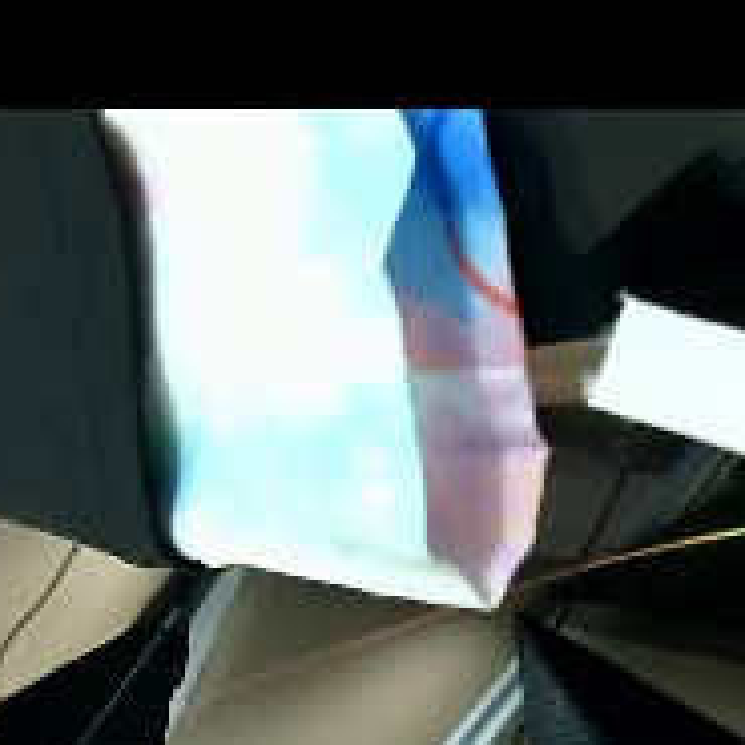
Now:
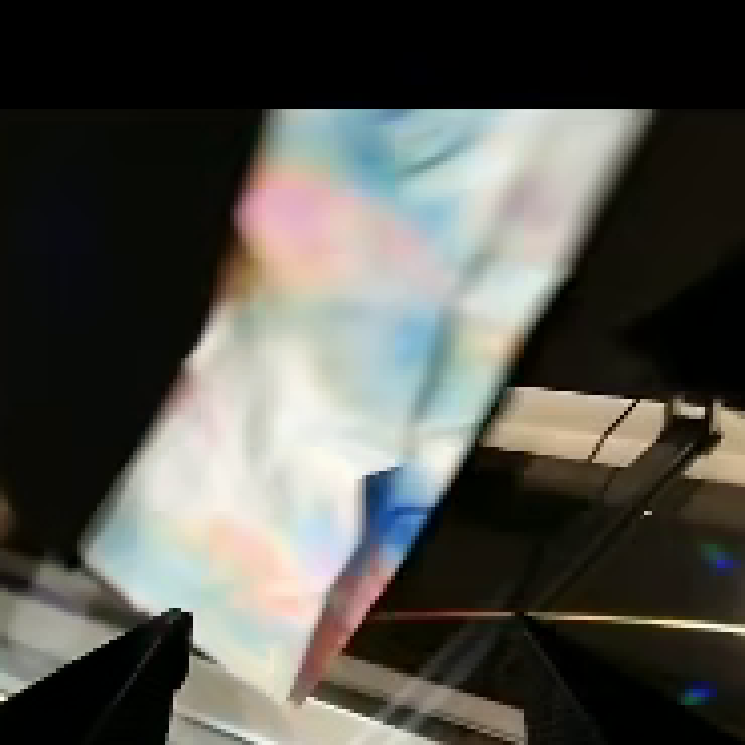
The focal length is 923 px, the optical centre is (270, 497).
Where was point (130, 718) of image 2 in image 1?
on the gripper
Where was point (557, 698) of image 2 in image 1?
on the gripper
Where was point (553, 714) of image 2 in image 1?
on the gripper
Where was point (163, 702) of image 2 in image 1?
on the gripper
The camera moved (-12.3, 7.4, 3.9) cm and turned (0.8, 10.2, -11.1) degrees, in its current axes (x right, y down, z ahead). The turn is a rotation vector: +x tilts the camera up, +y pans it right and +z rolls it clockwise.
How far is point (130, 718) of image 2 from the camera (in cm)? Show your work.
In image 1: it moves with the camera, so can't triangulate
Estimated depth ≈ 13.7 cm
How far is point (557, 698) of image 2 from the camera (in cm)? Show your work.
In image 1: it moves with the camera, so can't triangulate
Estimated depth ≈ 13.7 cm
